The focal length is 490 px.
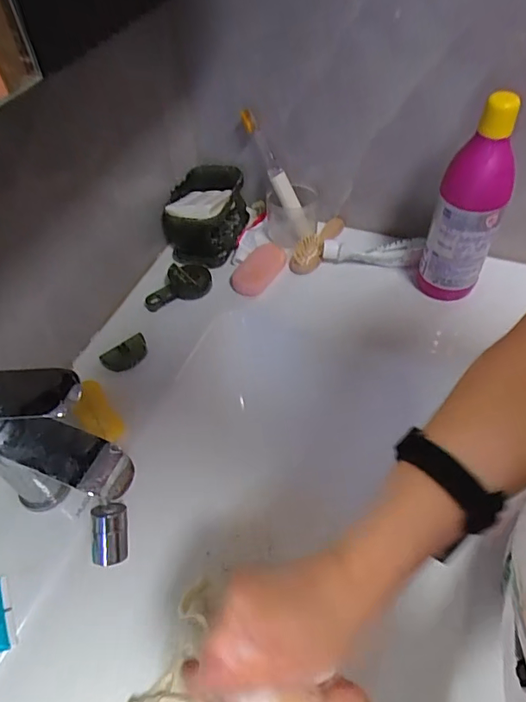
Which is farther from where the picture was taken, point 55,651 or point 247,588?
point 55,651

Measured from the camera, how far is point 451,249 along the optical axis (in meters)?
0.56

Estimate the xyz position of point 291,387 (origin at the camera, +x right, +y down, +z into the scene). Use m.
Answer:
(0.036, 0.046, 0.609)

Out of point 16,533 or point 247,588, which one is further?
point 16,533

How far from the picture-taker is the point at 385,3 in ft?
1.82

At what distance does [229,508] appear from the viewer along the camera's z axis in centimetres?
57.8

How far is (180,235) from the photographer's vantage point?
0.68 metres

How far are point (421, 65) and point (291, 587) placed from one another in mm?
710

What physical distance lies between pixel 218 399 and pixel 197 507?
0.13 meters

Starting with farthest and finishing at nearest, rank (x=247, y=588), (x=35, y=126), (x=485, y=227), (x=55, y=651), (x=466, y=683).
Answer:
(x=35, y=126), (x=485, y=227), (x=55, y=651), (x=466, y=683), (x=247, y=588)

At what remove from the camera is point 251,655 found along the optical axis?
0.925 ft

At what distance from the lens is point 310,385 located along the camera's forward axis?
61.0 cm

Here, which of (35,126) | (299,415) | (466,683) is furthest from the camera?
(35,126)

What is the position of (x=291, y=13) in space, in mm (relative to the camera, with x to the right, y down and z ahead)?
(36, -439, 632)

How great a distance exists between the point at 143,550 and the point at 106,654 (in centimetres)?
10.1

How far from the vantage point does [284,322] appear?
635 millimetres

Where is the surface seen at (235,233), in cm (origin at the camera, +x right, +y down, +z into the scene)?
(-4.0, -17.2, 70.9)

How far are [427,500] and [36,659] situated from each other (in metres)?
0.40

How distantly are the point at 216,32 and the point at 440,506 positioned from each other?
0.59 m

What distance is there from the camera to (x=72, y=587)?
49.8 cm

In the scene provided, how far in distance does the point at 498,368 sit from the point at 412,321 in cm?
29.2

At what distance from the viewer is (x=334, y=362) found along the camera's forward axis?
0.62 m
